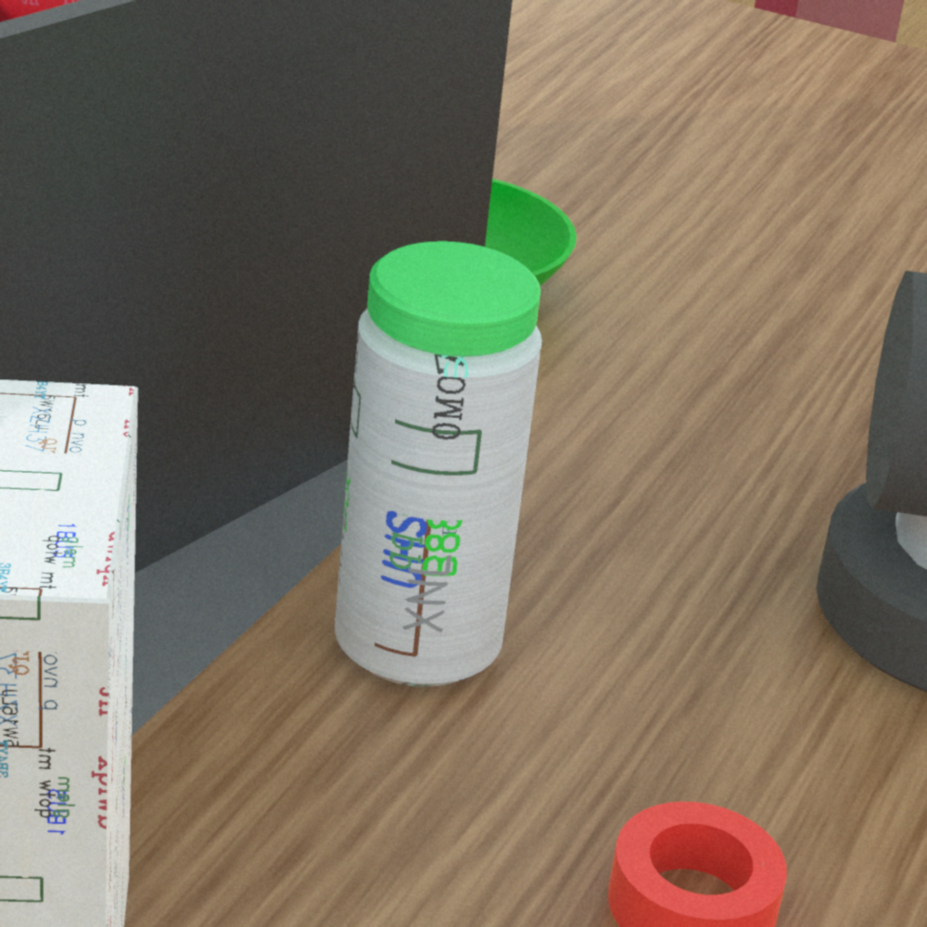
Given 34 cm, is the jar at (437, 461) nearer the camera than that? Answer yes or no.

No

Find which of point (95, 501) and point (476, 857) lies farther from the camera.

Out of point (95, 501) and point (476, 857), the one further from the camera is point (476, 857).

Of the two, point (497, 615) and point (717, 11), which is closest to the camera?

Looking at point (497, 615) and point (717, 11), the camera sits closer to point (497, 615).

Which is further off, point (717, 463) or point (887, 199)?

Between point (717, 463) and point (887, 199), the one lying at greater depth is point (887, 199).

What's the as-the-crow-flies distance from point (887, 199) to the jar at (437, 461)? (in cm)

The distance from point (887, 199) to the jar at (437, 461) is 52.9 cm.

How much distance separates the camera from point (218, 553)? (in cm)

The depth of point (218, 553) is 80.2 cm.

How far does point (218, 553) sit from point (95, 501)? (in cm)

Taking depth into account, point (95, 501) and point (218, 553) are 29.1 cm apart.

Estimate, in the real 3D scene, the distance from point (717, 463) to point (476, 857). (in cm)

Measured point to point, point (717, 463) and point (476, 857) are 27.1 cm apart.

